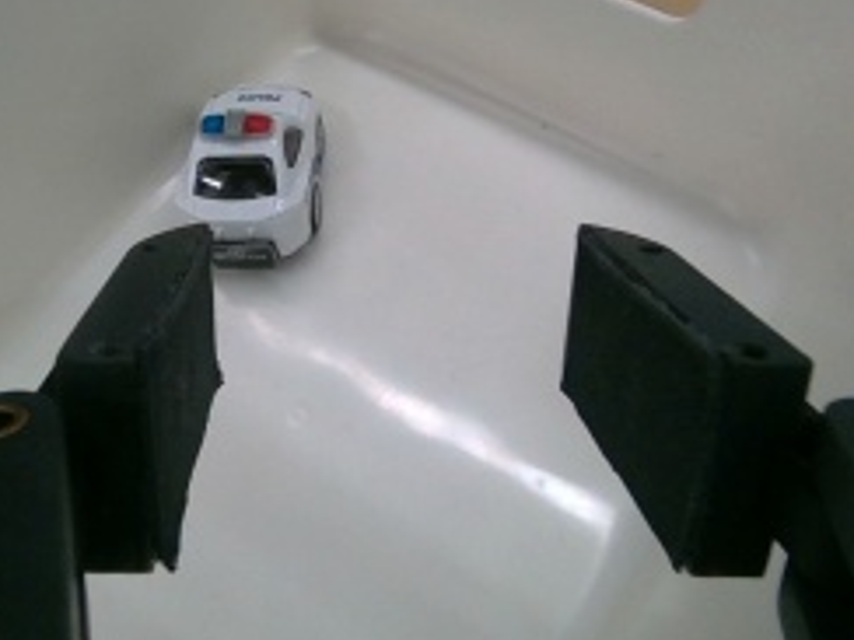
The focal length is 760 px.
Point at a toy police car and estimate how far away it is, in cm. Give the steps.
Position in the image: (253, 169)
Edges: (250, 85), (250, 264)
Span in the image = 264 - 85 = 179 px
Physical span ≈ 5.6 cm
Depth = focal length · physical span / span in the image = 760 · 5.6 / 179 = 23.8 cm
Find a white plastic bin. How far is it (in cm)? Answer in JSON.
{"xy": [789, 131], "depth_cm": 19.4}
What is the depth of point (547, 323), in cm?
21.8
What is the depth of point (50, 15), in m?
0.199
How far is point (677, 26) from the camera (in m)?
0.198
